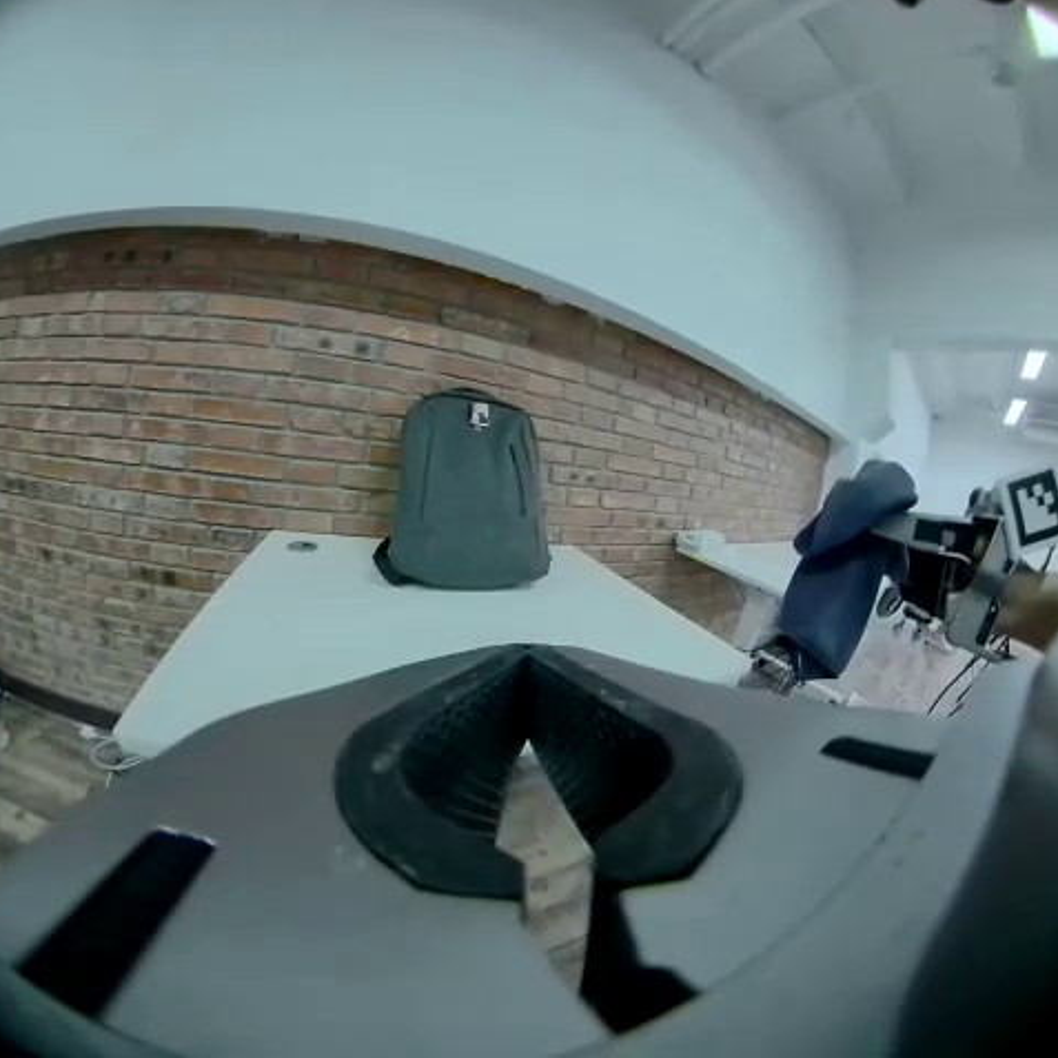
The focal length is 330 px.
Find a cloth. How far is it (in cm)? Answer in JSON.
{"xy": [826, 544], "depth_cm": 24.6}
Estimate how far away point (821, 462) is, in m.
1.667
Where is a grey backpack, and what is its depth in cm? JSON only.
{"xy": [471, 526], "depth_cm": 56.7}
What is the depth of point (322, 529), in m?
0.723
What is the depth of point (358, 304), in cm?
66.7
